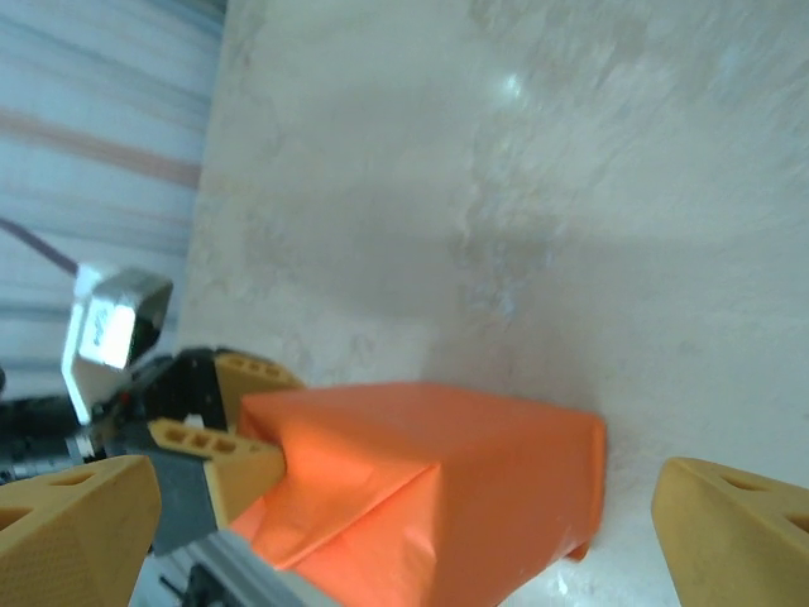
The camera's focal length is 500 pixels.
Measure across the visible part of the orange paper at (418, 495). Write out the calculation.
Actual span ~ 18.4 cm
Edge pixels: (266, 495), (602, 495)
Span in the image = 602 - 266 = 336 px
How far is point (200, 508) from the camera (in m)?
0.223
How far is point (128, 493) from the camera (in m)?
0.086
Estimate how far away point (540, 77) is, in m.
0.344
